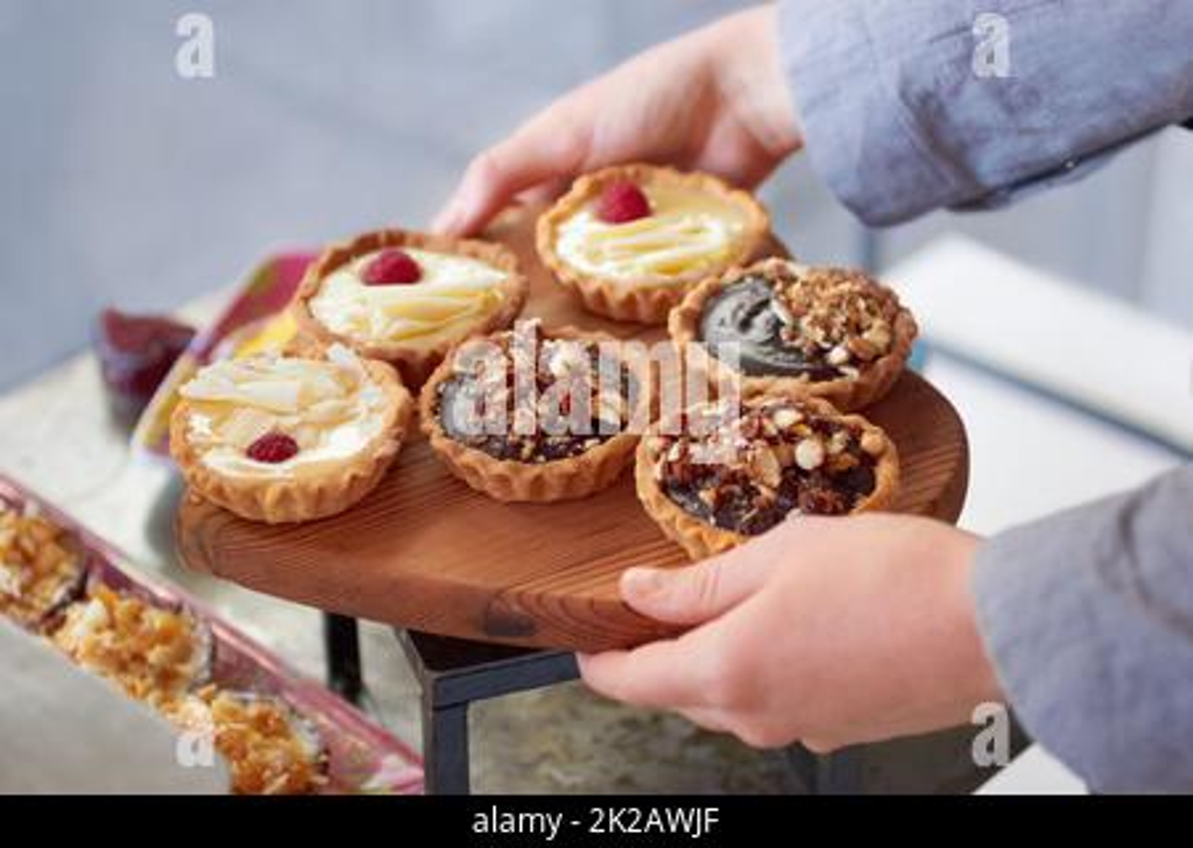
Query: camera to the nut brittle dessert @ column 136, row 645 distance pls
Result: 99.9 centimetres
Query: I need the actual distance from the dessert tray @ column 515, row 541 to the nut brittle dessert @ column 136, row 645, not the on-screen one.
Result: 16.9 centimetres
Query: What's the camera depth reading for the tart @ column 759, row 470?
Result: 89.8 centimetres
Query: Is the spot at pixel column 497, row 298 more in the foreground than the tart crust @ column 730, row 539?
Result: Nope
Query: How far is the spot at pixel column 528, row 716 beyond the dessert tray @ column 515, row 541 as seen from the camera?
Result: 14.4 centimetres
